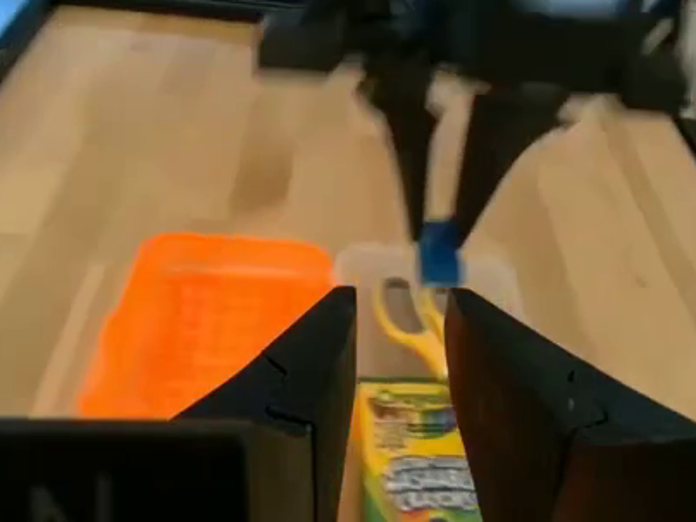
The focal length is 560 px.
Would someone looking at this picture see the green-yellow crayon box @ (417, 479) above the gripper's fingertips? No.
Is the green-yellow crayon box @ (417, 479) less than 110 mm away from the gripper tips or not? No.
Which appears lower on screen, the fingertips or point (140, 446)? Point (140, 446).
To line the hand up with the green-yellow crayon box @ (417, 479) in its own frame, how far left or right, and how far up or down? Right by 25 mm, then down by 177 mm.
